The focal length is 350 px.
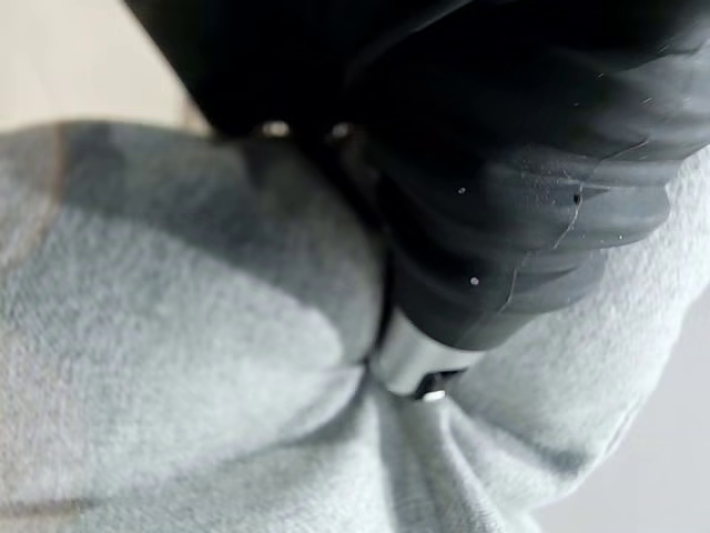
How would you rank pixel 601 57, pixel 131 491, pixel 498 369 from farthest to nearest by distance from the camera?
1. pixel 498 369
2. pixel 131 491
3. pixel 601 57

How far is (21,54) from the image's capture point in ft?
0.331

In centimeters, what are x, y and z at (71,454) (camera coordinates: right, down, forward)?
(-5.0, 2.9, 6.0)

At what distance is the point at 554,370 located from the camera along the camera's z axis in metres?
0.089

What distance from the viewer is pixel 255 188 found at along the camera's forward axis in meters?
0.065

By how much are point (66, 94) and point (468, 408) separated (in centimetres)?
15.9

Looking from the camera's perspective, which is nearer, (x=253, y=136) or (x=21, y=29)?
(x=253, y=136)

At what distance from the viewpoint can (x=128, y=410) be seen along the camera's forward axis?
6.1 centimetres

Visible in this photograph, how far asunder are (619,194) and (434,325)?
0.122 feet

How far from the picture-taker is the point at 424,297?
62 mm

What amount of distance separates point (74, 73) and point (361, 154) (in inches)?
4.36

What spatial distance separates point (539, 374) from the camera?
9.1 cm

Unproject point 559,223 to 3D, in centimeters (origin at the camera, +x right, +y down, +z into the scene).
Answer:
(3.2, -1.0, 5.7)

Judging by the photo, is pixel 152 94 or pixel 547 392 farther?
pixel 152 94

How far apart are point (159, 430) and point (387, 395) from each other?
2.08 inches

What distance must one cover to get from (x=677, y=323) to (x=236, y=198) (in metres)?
0.105

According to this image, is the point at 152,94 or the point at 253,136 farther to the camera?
the point at 152,94

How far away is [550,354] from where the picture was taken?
0.287 ft

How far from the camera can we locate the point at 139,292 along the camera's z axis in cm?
6.0

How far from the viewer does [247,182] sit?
0.065 m

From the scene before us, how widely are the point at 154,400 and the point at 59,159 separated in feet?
0.145

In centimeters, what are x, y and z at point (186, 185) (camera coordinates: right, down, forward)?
(-3.1, -1.8, 6.2)

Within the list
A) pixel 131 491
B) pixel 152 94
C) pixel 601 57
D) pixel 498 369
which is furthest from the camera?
pixel 152 94
